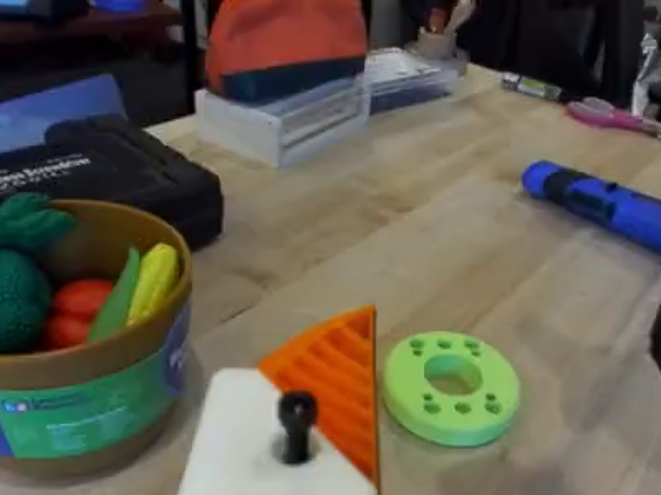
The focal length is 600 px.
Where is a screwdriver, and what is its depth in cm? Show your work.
Position in the image: (627, 212)
Opposite edges: (628, 239), (645, 194)
Span in pixels = √((645 − 628)² + (239 − 194)²) = 48 px
Actual span ≈ 4.5 cm
Distance from the camera = focal length × actual span / span in pixels = 600 × 4.5 / 48 = 56.2 cm
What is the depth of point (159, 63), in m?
3.352
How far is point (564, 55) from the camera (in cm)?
170.3
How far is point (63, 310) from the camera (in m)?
0.328
